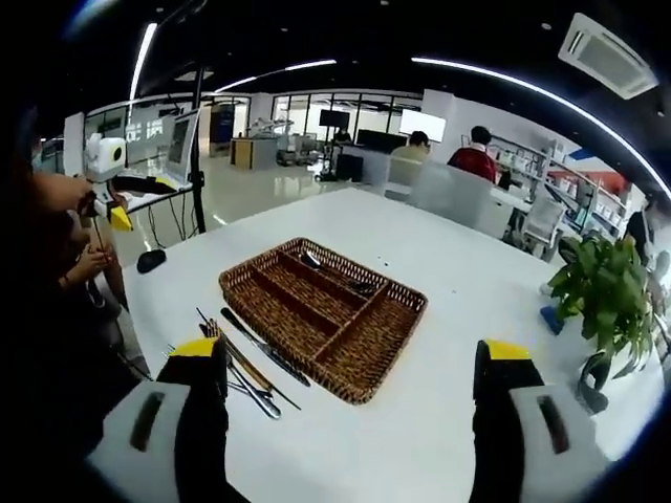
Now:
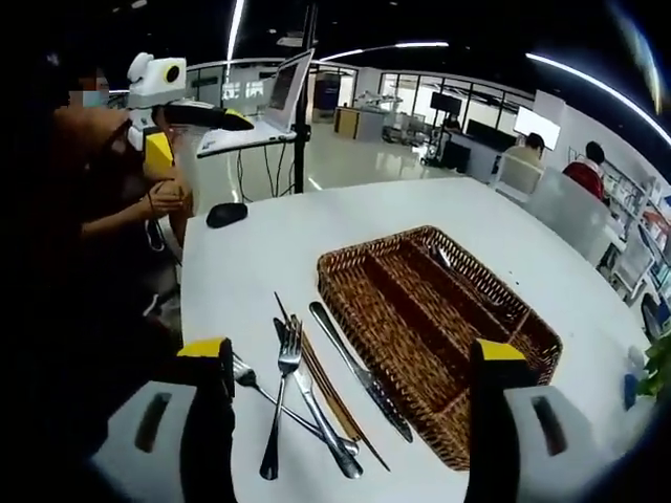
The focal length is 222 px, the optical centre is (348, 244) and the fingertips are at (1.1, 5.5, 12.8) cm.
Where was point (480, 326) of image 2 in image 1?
[347, 300]
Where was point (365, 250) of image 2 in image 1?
[250, 265]
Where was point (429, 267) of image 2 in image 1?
[300, 268]
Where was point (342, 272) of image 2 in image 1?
[239, 285]
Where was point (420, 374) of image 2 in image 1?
[303, 339]
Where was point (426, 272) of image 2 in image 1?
[300, 272]
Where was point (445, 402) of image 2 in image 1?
[327, 355]
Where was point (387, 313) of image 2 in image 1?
[273, 305]
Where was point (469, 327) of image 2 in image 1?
[338, 303]
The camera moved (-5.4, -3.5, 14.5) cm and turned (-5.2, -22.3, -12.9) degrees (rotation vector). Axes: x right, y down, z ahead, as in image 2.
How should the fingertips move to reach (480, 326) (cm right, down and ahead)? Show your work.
Match in image 1: (347, 300)
Lens distortion: too large to triangulate
Estimated depth ≈ 27.0 cm
Right of the camera ≈ 19.6 cm
Down from the camera ≈ 12.1 cm
Offset = (right, down, depth) - fingertips = (19.6, 12.1, 27.0) - (1.1, 5.5, 12.8) = (18.5, 6.6, 14.2) cm
Between the fingers? no
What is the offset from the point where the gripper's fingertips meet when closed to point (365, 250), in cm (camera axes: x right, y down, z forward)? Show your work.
Match in image 1: (250, 265)
Lens distortion: too large to triangulate
Estimated depth ≈ 34.8 cm
Right of the camera = (x - centre x) · depth / focal length = (365 - 348) · 34.8 / 222 = 2.7 cm
Down from the camera = (y - centre y) · depth / focal length = (250 - 244) · 34.8 / 222 = 0.9 cm
Offset = (right, down, depth) - fingertips = (2.7, 0.9, 34.8) - (1.1, 5.5, 12.8) = (1.6, -4.6, 22.0) cm
Between the fingers? no
